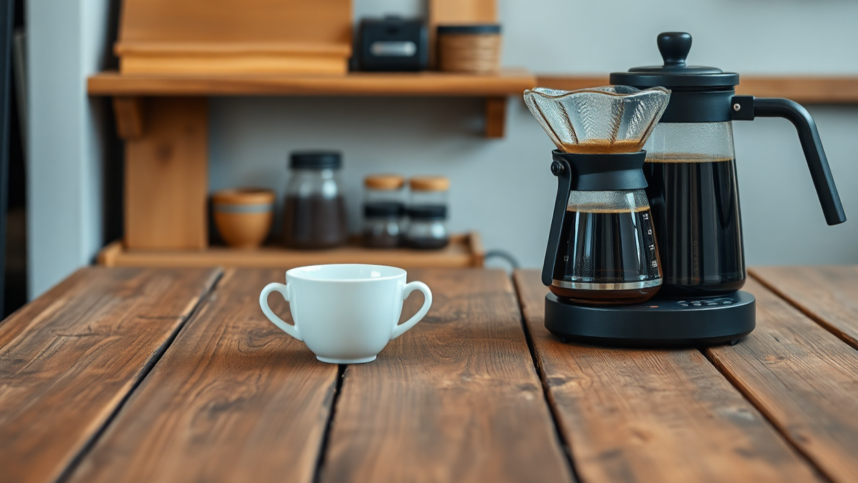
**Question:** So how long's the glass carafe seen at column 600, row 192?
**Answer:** approx. 0.17 m

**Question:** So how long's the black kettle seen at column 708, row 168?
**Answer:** approx. 0.21 m

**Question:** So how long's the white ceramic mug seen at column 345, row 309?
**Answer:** approx. 0.13 m

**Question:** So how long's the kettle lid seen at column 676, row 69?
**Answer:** approx. 0.10 m

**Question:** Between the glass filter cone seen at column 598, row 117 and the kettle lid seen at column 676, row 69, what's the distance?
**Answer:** approx. 0.10 m

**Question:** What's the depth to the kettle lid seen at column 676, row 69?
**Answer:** approx. 1.09 m

